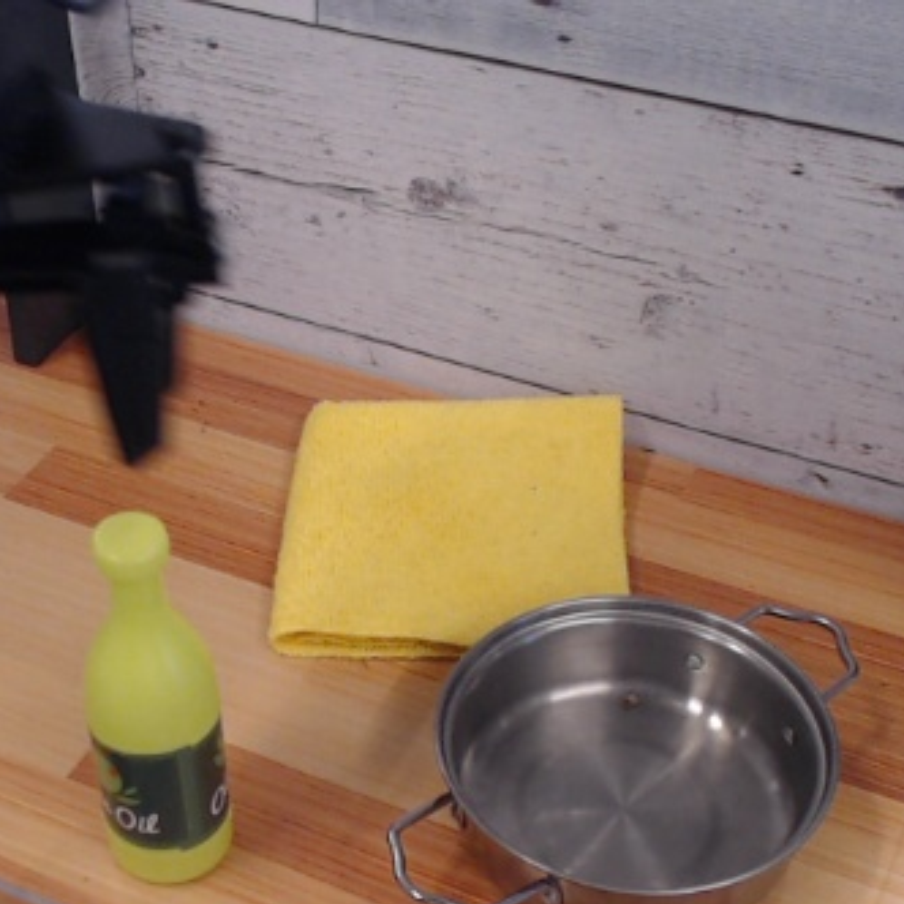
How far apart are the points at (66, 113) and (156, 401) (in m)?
0.057
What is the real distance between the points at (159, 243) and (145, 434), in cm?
4.1
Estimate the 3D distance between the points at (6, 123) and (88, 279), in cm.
3.1
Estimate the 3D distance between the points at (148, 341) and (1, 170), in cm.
4.1
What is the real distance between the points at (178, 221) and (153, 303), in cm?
1.6
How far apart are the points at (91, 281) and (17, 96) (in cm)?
3.8
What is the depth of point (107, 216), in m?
0.308
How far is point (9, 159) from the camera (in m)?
0.303
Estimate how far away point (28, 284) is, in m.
0.321
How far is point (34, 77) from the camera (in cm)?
32.1
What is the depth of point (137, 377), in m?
0.325
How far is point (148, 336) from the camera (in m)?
0.317
